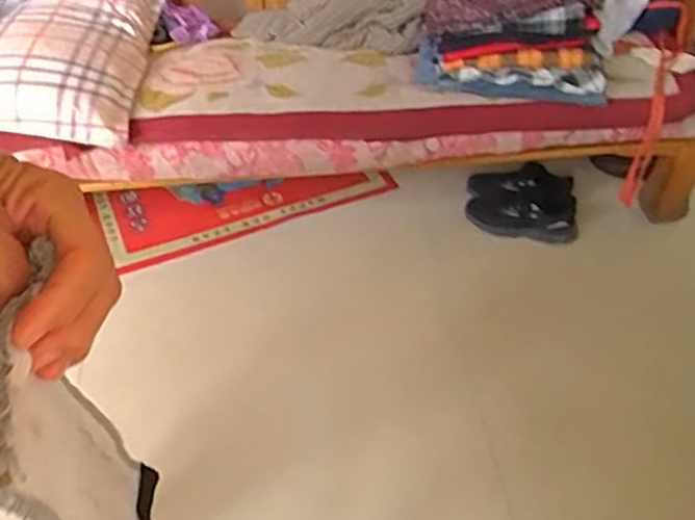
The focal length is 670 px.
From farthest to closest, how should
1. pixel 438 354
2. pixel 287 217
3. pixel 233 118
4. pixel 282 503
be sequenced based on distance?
pixel 287 217
pixel 438 354
pixel 233 118
pixel 282 503

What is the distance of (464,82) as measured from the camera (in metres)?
1.401

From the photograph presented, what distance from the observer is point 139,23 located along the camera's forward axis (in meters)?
1.544

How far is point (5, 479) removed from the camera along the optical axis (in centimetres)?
23.0

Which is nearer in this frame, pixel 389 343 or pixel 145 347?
pixel 145 347

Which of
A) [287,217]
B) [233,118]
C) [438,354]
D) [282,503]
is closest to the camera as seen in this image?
[282,503]

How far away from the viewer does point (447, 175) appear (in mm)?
1869

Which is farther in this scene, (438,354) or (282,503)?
(438,354)

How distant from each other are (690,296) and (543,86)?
0.718 m

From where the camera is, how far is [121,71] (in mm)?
1409

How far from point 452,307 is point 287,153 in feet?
1.936

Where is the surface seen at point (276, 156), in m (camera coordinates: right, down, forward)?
(-0.146, -0.213, 1.367)

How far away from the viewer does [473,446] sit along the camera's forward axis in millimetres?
1376

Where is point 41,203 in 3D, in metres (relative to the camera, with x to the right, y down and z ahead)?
(-0.129, -0.024, 0.280)

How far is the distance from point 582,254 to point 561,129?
435 mm

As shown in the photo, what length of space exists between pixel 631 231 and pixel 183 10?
1.298 m

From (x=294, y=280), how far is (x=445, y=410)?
495 mm

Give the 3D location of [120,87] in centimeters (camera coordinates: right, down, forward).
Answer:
(-46.1, -34.9, 135.1)

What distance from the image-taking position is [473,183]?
70.64 inches

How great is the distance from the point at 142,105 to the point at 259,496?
80.4cm

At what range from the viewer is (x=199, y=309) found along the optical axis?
1525 mm

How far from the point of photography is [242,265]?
1.674 meters
